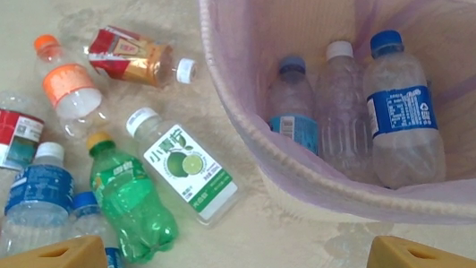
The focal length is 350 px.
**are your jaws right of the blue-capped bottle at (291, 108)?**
no

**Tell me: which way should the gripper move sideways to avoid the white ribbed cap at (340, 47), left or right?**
left

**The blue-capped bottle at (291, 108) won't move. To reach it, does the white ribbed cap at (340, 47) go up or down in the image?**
down

